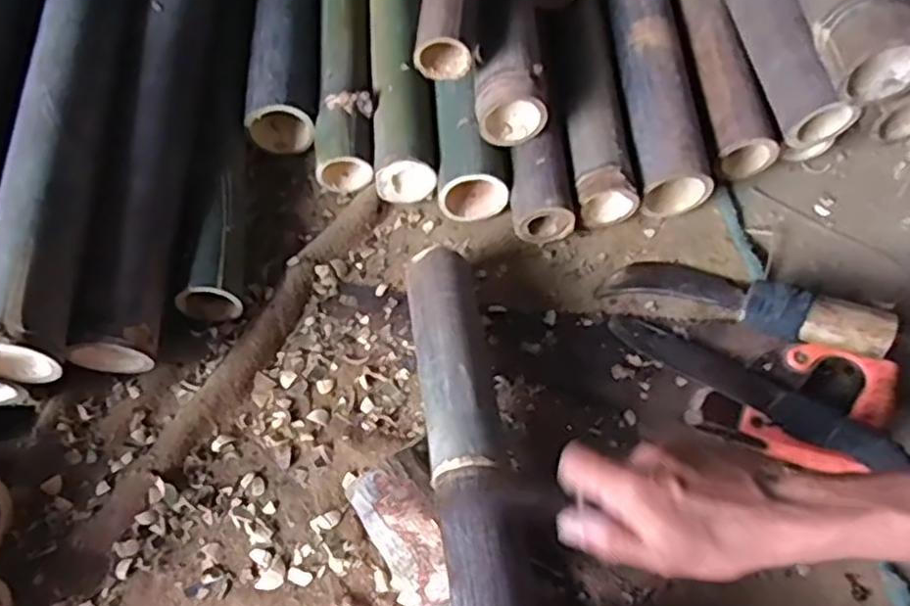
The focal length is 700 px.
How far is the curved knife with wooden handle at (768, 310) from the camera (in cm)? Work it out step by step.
Endpoints: (607, 283), (898, 331)
Physical size ≈ 26.7 cm
Apparent size = √((898 − 607)² + (331 − 283)²) = 295 px
Distance from the camera = focal length × physical size ÷ apparent size = 700 × 26.7 ÷ 295 = 63.4 cm
